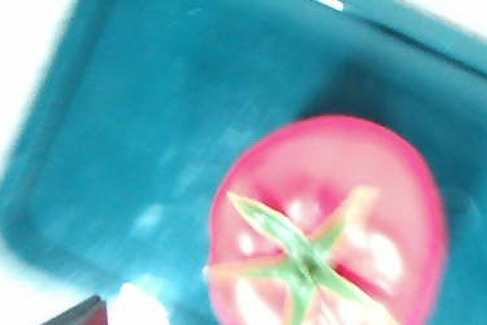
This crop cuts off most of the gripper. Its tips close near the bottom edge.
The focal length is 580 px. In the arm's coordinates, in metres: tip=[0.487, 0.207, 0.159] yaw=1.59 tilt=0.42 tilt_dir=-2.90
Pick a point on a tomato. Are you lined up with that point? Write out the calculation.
Tomato: pixel (329, 230)
Where the gripper would land: (339, 281)
Error right in the image ≈ -0.004 m
Error up in the image ≈ 0.015 m
Image right, in the arm's axes = (cos(yaw), sin(yaw)) = (cos(1.59), sin(1.59)) = (-0.019, 1.000)
Image up, in the arm's axes = (-sin(yaw), cos(yaw)) = (-1.000, -0.019)
Move = error right × image right + error up × image up = -0.004 × (-0.019, 1.000) + 0.015 × (-1.000, -0.019) = (-0.015, -0.004) m
New position = tip + move = (0.487, 0.207) + (-0.015, -0.004) = (0.472, 0.203) m
Distance to move = √((-0.015)² + (-0.004)²) = 0.016 m
Lined up (within 0.02 m)? 0.016 < 0.02, so yes
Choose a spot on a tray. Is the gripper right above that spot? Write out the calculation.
Tray: pixel (210, 37)
Where the gripper would land: (339, 281)
Error right in the image ≈ -0.057 m
Error up in the image ≈ 0.089 m
Image right, in the arm's axes = (cos(yaw), sin(yaw)) = (cos(1.59), sin(1.59)) = (-0.019, 1.000)
Image up, in the arm's axes = (-sin(yaw), cos(yaw)) = (-1.000, -0.019)
Move = error right × image right + error up × image up = -0.057 × (-0.019, 1.000) + 0.089 × (-1.000, -0.019) = (-0.088, -0.059) m
New position = tip + move = (0.487, 0.207) + (-0.088, -0.059) = (0.399, 0.148) m
Distance to move = √((-0.088)² + (-0.059)²) = 0.106 m
Lined up (within 0.02 m)? 0.106 ≥ 0.02, so no
